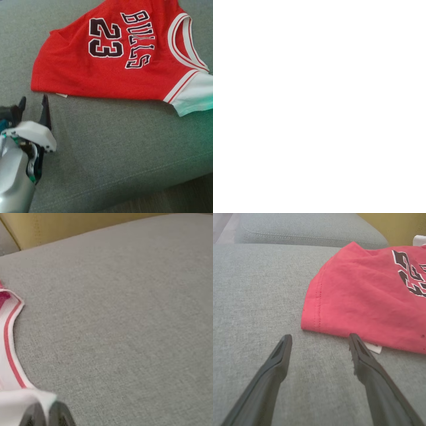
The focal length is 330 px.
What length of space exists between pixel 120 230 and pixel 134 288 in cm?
18.3

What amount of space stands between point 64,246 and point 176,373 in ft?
0.887

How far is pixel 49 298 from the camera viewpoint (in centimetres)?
33.4

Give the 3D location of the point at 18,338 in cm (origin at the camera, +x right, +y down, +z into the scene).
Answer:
(-7.6, 1.6, 27.9)

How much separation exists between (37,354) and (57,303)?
76mm

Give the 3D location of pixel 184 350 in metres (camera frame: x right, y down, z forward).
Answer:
(0.059, 0.024, 0.266)

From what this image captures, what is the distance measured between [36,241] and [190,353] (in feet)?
1.511

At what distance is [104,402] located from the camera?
0.728ft

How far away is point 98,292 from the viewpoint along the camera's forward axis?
1.118ft

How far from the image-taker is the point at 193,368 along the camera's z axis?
9.85 inches

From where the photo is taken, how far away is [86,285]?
0.351 m

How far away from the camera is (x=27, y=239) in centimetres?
65.4

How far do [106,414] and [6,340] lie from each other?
0.111m

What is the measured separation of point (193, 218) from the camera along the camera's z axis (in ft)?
1.780

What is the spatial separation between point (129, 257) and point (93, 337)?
0.152 m

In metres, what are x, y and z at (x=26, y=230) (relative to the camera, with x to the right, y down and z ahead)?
(-0.152, -0.167, 0.644)

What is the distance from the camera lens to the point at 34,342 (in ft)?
0.900

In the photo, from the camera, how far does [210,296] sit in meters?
0.327
